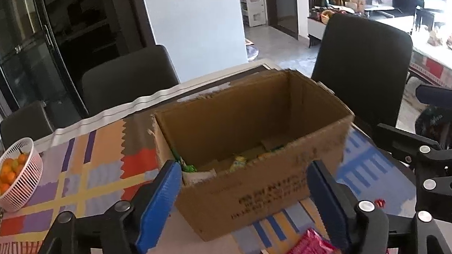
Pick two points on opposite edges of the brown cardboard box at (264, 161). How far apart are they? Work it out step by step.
Real size ~ 20.2 cm
Opposite edges: (233, 83), (283, 208)
Size in pixels = sqrt((283 - 233)**2 + (208 - 83)**2) = 135 px
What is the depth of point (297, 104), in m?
0.37
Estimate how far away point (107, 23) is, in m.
2.60
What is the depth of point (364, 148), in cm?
38.0
